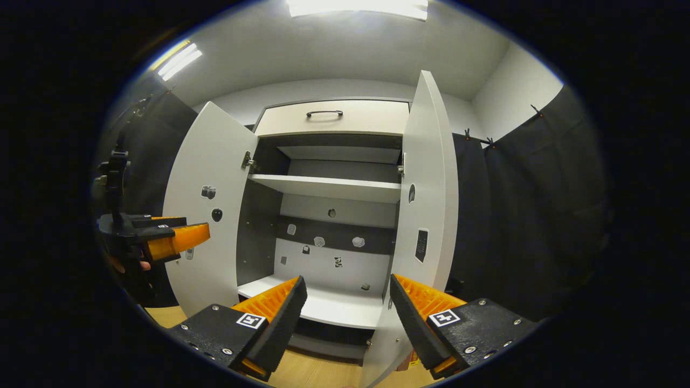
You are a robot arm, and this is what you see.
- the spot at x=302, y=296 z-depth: 123 mm
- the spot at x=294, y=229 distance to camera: 721 mm
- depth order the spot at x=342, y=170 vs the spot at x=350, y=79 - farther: the spot at x=350, y=79
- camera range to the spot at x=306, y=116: 507 mm
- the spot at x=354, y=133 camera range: 463 mm
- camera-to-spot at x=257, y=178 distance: 515 mm
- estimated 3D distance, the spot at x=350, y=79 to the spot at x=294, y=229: 1834 mm
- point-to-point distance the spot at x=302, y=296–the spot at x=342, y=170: 643 mm
